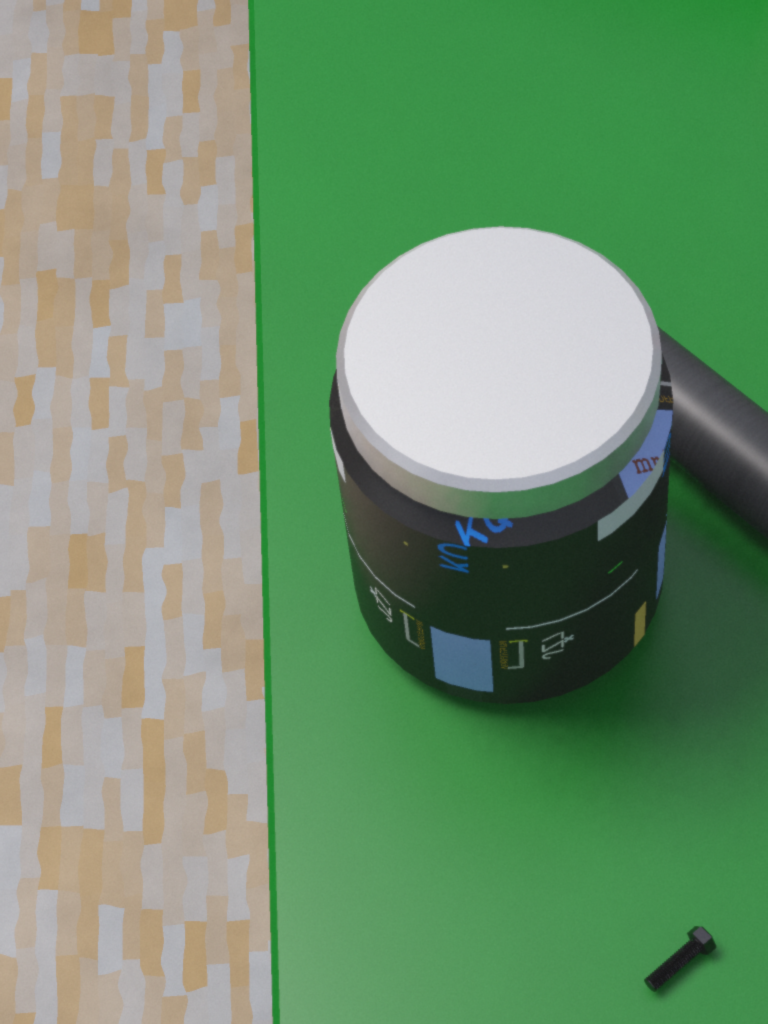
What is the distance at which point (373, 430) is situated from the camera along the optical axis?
1.788 feet

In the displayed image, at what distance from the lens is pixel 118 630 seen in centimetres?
157.8

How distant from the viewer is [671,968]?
57.5cm

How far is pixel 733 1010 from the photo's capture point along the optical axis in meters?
0.57

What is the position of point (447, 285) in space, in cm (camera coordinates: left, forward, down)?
(-1.4, 56.4, -5.1)

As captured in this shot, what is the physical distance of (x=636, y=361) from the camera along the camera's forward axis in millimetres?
550

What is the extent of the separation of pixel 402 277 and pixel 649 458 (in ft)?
0.23

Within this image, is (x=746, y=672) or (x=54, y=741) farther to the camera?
(x=54, y=741)

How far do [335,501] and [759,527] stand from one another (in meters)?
0.11

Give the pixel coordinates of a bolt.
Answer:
(682, 957)

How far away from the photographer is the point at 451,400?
0.55 metres

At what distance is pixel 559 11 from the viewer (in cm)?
74.0

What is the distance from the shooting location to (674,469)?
65.3cm

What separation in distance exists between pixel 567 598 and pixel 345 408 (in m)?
0.07

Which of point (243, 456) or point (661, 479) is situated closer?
point (661, 479)

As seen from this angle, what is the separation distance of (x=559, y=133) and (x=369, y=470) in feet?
0.63

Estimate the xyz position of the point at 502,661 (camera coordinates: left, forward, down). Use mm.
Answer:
(-28, 594, 36)

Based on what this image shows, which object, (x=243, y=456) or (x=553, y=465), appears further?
(x=243, y=456)
